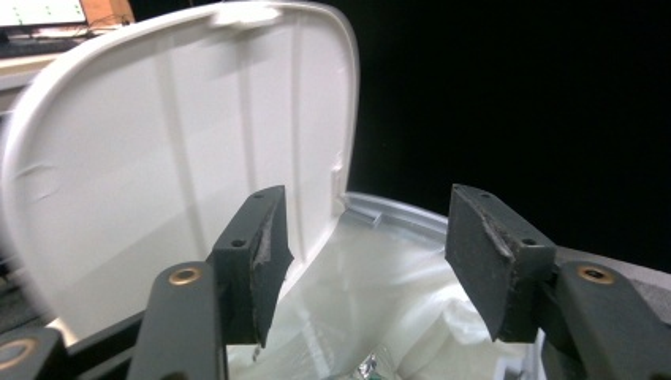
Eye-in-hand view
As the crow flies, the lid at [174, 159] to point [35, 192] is 3.9 centimeters.
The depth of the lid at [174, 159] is 11.2 centimeters.
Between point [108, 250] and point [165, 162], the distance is 3.1 centimeters.
